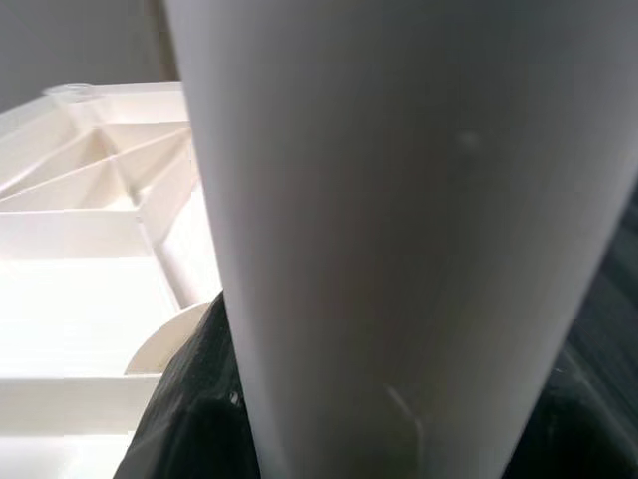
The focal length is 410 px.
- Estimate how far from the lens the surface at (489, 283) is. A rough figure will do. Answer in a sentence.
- The scene depth at the surface at (489, 283) is 0.05 m.
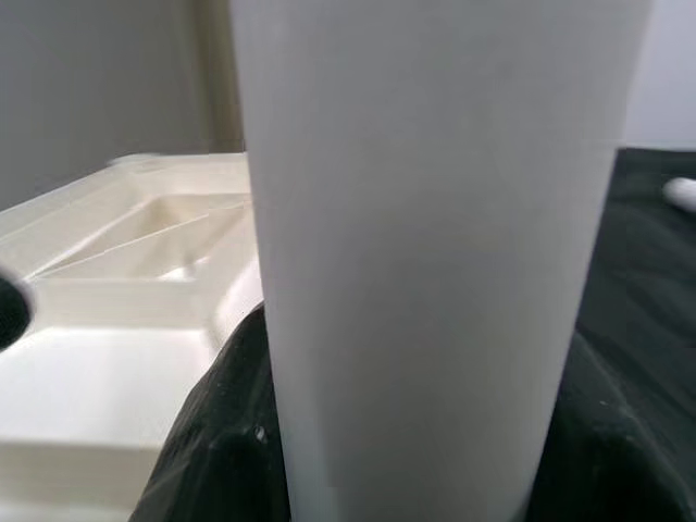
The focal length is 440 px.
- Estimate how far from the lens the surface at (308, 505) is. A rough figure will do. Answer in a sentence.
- The scene depth at the surface at (308, 505) is 0.06 m.
